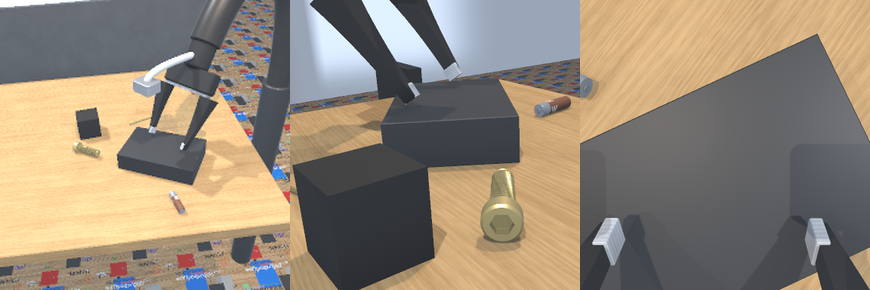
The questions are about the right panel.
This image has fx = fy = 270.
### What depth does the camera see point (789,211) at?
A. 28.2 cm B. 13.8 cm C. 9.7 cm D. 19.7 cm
B. 13.8 cm

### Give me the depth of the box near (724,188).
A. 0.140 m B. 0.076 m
A. 0.140 m

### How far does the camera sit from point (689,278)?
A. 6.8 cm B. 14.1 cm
B. 14.1 cm

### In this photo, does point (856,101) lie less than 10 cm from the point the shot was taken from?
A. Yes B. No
B. No

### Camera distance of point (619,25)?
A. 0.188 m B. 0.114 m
A. 0.188 m

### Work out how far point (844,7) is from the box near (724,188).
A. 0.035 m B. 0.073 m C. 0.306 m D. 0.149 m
D. 0.149 m

